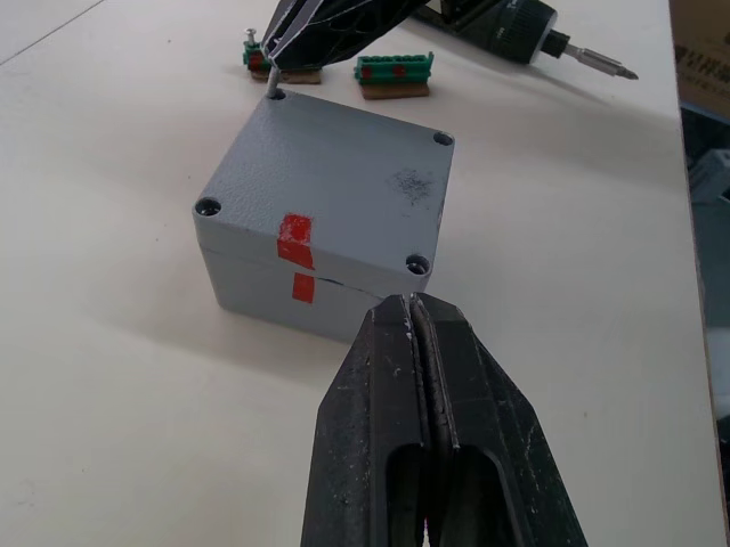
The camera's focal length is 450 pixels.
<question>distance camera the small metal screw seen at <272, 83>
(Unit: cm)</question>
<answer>Approximately 16.9 centimetres.</answer>
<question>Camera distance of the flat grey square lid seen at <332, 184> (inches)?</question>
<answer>Its depth is about 5.8 inches.</answer>
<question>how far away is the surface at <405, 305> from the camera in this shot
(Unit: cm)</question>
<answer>8.1 centimetres from the camera.</answer>
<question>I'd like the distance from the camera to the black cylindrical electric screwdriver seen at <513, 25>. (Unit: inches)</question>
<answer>Estimated at 11.0 inches.</answer>
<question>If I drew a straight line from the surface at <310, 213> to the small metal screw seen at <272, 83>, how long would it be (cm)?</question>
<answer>Looks like 6.4 centimetres.</answer>
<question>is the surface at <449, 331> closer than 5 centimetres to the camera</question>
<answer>No.</answer>
